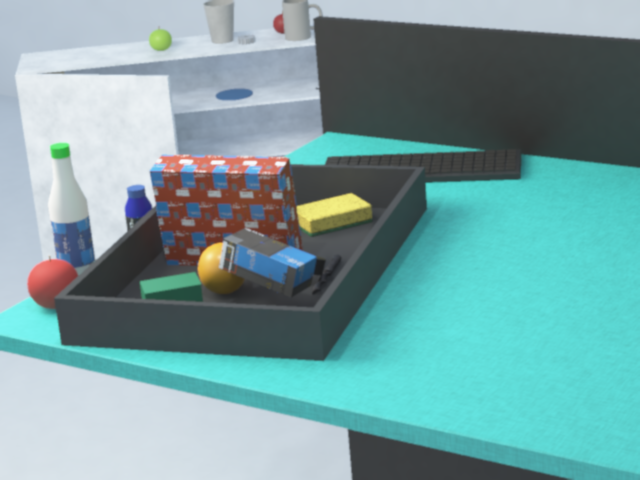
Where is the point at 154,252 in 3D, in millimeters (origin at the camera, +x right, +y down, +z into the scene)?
(-268, 20, 2697)

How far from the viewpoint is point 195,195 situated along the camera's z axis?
8.490 ft

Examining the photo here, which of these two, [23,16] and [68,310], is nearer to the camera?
[68,310]

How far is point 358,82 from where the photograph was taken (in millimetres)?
3190

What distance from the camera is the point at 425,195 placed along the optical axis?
2.808 meters

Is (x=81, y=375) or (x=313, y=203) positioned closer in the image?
(x=313, y=203)

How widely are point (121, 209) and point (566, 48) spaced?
1.860m

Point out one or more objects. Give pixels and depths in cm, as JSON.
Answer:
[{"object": "bottle", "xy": [69, 212], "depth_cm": 255.7}]

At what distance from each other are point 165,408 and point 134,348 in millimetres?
1865

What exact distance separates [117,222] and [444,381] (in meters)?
2.425

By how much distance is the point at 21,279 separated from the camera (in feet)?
16.822

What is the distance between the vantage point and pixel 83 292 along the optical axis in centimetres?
245.2

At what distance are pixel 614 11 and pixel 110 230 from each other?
170.2cm

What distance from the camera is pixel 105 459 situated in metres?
3.991

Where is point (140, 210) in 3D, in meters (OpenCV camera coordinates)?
(-0.292, -0.048, 2.705)

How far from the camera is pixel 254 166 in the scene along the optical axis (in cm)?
255.7

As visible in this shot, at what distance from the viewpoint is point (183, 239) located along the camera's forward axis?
103.81 inches

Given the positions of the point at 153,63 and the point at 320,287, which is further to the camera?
the point at 153,63
